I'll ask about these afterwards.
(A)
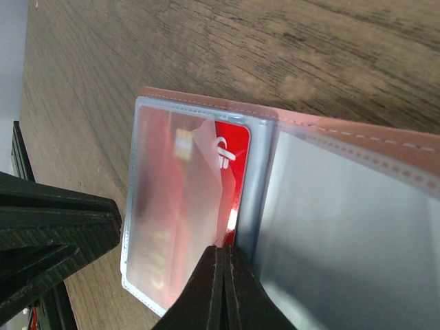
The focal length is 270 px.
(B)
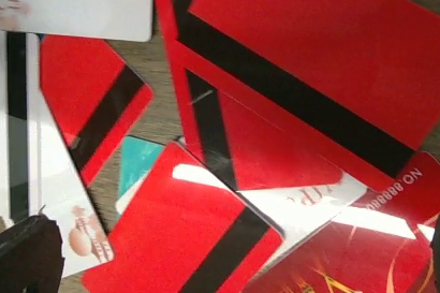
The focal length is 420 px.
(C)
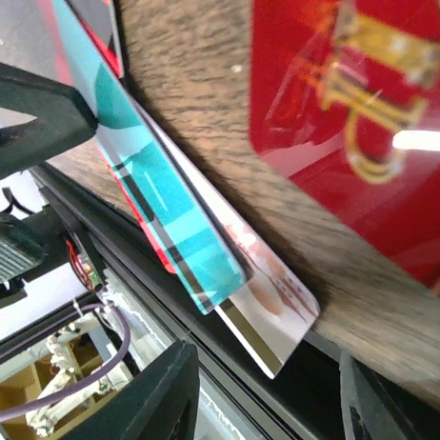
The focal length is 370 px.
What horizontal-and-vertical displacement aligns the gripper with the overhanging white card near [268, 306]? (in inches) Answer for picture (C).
Translate 0.0 inches to the left and 0.8 inches up.
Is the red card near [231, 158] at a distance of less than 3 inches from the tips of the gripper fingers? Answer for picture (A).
yes
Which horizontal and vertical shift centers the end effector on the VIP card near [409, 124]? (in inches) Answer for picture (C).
Needs 0.5 inches to the right and 2.6 inches up to point at the VIP card near [409, 124].
